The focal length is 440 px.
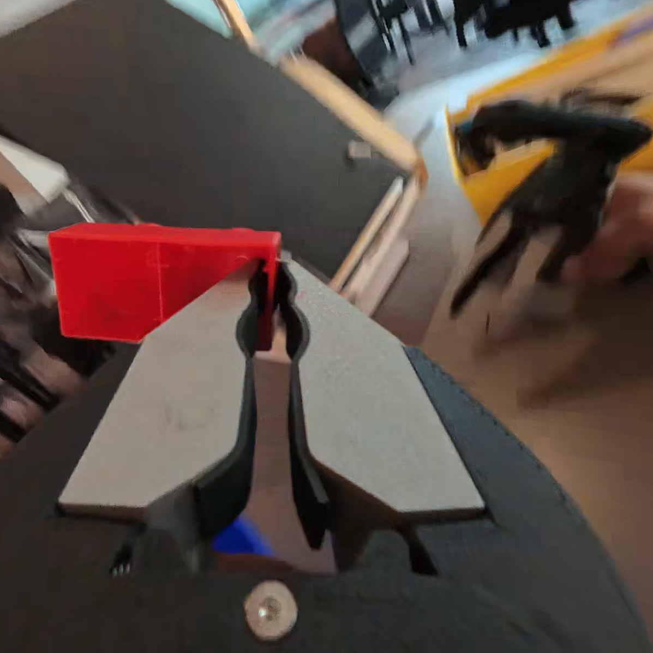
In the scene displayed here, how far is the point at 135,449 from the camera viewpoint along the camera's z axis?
7.0 centimetres

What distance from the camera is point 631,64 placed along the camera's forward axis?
50.9cm

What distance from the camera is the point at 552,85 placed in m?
0.542

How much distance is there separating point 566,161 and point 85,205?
1.749 m

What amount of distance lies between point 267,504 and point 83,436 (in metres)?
0.392

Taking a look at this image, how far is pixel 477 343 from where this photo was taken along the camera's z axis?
451mm

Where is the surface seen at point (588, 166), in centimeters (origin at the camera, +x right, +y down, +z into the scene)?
(18.8, -12.0, 34.5)

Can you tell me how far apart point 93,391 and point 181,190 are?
1.236 feet

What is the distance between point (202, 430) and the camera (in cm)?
7.5

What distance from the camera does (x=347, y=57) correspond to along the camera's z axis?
2669 mm

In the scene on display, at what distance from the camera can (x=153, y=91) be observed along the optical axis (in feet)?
1.451

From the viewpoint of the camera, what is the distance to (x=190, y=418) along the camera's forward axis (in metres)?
0.077

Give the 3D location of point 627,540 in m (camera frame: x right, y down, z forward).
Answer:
(0.177, 0.128, 0.299)

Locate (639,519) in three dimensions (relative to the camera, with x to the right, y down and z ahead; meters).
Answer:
(0.187, 0.117, 0.304)

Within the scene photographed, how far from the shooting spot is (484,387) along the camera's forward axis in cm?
41.5
